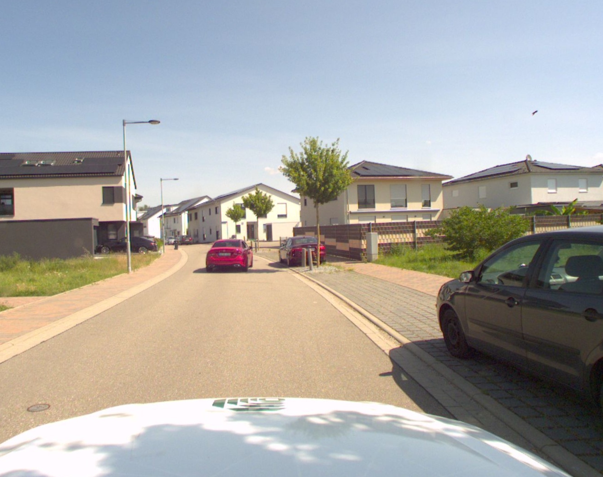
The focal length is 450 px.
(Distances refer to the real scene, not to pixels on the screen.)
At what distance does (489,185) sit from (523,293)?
1885 inches

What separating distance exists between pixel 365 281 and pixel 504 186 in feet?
125

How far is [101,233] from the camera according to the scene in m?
35.0

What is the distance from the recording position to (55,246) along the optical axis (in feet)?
102

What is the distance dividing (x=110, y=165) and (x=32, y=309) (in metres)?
29.5

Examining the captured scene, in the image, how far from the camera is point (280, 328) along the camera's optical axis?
291 inches

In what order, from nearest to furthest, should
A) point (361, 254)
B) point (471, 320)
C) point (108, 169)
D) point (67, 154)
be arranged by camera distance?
point (471, 320) < point (361, 254) < point (108, 169) < point (67, 154)

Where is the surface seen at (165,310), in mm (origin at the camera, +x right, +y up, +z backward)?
(-2836, -1457, -8908)

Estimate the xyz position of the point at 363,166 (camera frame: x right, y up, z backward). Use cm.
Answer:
(554, 680, -4362)

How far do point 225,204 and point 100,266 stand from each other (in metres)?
44.8

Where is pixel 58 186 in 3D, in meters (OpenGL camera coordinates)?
(-19.50, 4.10, -33.33)

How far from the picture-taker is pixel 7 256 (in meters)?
29.0

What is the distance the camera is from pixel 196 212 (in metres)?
75.2

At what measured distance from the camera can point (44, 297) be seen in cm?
1064

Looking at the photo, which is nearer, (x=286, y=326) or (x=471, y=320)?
(x=471, y=320)

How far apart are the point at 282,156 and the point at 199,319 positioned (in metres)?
12.7

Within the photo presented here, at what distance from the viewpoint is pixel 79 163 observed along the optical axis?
1411 inches

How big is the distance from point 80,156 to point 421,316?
37.3m

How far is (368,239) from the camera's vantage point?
21762 mm

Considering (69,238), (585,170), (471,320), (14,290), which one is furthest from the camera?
(585,170)

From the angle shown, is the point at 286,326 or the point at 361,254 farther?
the point at 361,254

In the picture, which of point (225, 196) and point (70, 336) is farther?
point (225, 196)

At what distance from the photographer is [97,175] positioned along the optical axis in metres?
34.0
